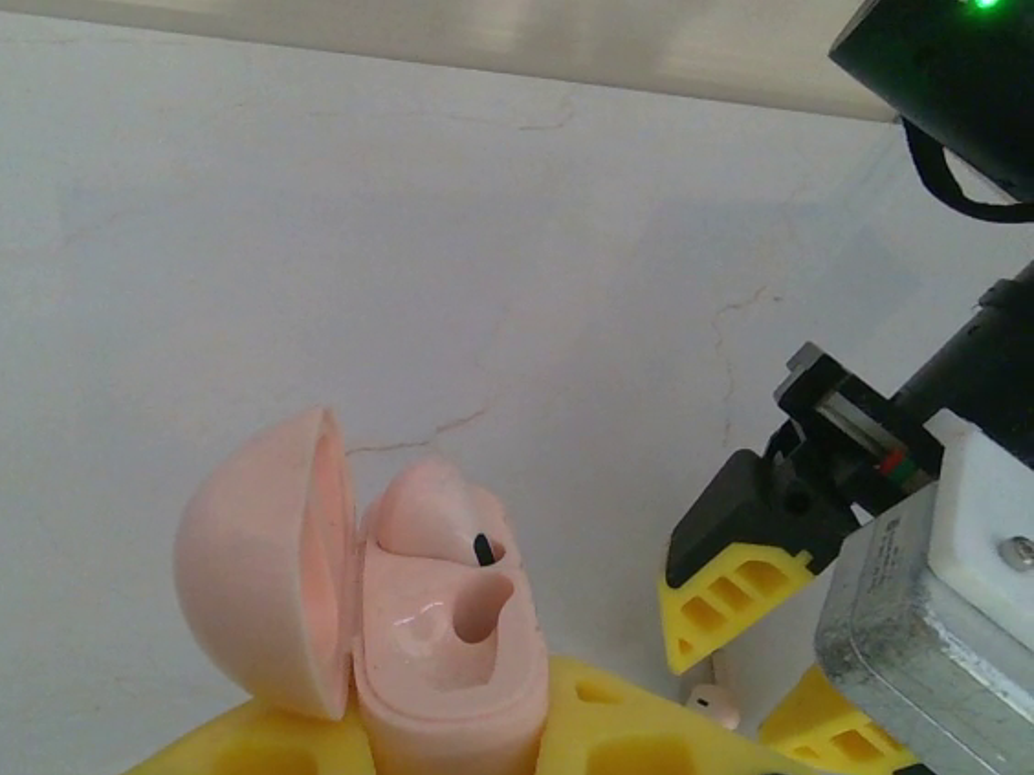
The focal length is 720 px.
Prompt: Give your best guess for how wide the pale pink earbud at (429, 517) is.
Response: 1.3cm

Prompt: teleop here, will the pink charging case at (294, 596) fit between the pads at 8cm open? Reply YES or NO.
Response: YES

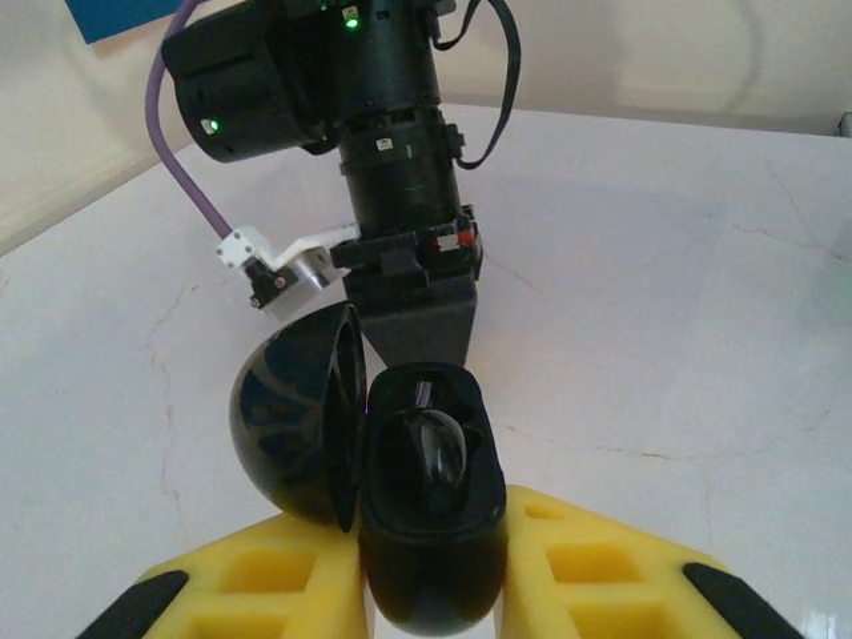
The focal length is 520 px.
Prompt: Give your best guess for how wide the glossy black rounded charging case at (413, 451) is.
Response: 4.4cm

